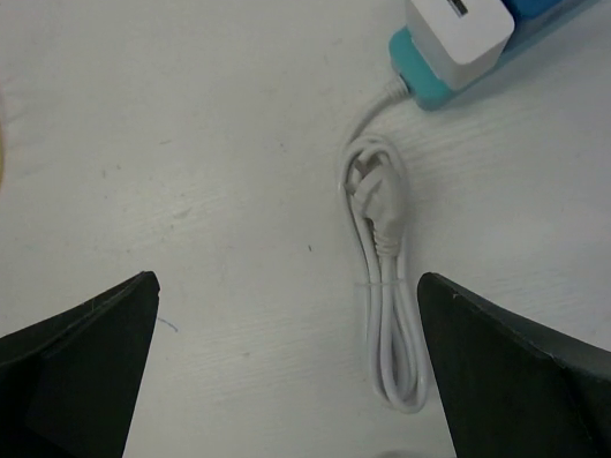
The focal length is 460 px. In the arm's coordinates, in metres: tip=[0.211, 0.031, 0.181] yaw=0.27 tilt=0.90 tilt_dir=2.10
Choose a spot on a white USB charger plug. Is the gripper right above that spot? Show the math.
White USB charger plug: at (460, 23)
Where the gripper would land: (363, 252)
Error right in the picture ≈ 0.056 m
Error up in the picture ≈ 0.114 m
Picture right, in the arm's axes = (cos(yaw), sin(yaw)) = (cos(0.27), sin(0.27)) = (0.964, 0.267)
Picture up, in the arm's axes = (-sin(yaw), cos(yaw)) = (-0.267, 0.964)
Move = error right · picture right + error up · picture up = 0.056 · (0.964, 0.267) + 0.114 · (-0.267, 0.964) = (0.024, 0.125) m
Goal = tip + move = (0.211, 0.031) + (0.024, 0.125) = (0.235, 0.156) m
Length of the move = √(0.024² + 0.125²) = 0.127 m
Lined up (within 0.02 m)? 0.127 ≥ 0.02, so no
